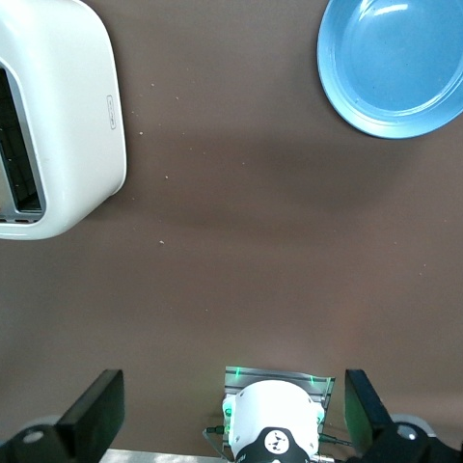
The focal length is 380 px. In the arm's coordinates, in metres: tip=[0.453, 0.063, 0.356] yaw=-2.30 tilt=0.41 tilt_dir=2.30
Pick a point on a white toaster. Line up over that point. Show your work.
White toaster: pixel (64, 106)
Going straight down, the gripper lands at: (264, 149)
Error right in the image ≈ -0.173 m
Error up in the image ≈ 0.080 m
Image right, in the arm's axes = (cos(yaw), sin(yaw)) = (cos(-2.30), sin(-2.30)) = (-0.666, -0.746)
Image up, in the arm's axes = (-sin(yaw), cos(yaw)) = (0.746, -0.666)
Move = error right × image right + error up × image up = -0.173 × (-0.666, -0.746) + 0.080 × (0.746, -0.666) = (0.175, 0.076) m
Target = tip + move = (0.453, 0.063) + (0.175, 0.076) = (0.628, 0.139) m
Length of the move = √(0.175² + 0.076²) = 0.191 m
Already lined up (within 0.02 m)? 0.191 ≥ 0.02, so no
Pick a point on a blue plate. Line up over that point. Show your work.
Blue plate: pixel (411, 62)
Going straight down, the gripper lands at: (264, 149)
Error right in the image ≈ 0.171 m
Error up in the image ≈ 0.102 m
Image right, in the arm's axes = (cos(yaw), sin(yaw)) = (cos(-2.30), sin(-2.30)) = (-0.666, -0.746)
Image up, in the arm's axes = (-sin(yaw), cos(yaw)) = (0.746, -0.666)
Move = error right × image right + error up × image up = 0.171 × (-0.666, -0.746) + 0.102 × (0.746, -0.666) = (-0.038, -0.195) m
Target = tip + move = (0.453, 0.063) + (-0.038, -0.195) = (0.415, -0.132) m
Length of the move = √((-0.038)² + (-0.195)²) = 0.199 m
Already lined up (within 0.02 m)? 0.199 ≥ 0.02, so no
